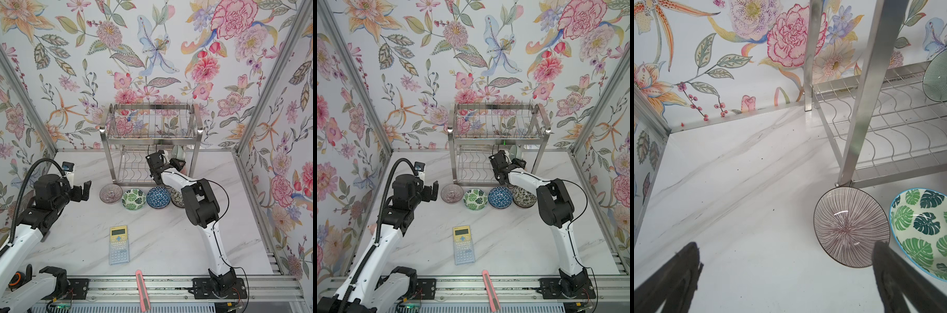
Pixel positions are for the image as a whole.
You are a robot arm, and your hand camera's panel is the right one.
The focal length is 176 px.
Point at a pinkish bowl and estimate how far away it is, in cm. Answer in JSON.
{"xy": [850, 227], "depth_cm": 31.0}
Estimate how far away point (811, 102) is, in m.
0.484
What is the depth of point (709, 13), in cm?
38.3
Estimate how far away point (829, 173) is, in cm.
38.9
